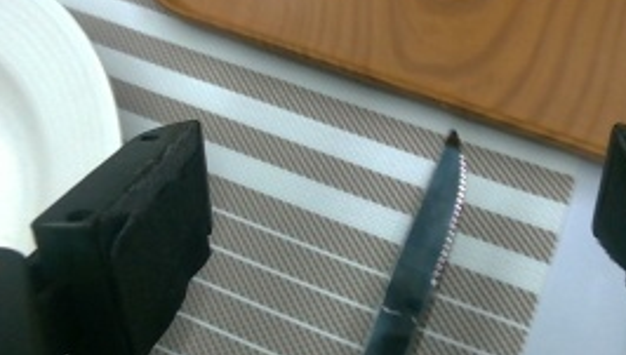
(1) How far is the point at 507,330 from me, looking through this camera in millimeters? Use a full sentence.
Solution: The picture puts the point at 507,330 at a depth of 164 millimetres.
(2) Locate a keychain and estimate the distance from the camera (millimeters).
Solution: I don't see the keychain anywhere in the frame.
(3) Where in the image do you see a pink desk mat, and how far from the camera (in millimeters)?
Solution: I don't see the pink desk mat anywhere in the frame.
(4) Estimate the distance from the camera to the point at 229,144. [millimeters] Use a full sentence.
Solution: The distance between the lens and the point at 229,144 is 200 millimetres.
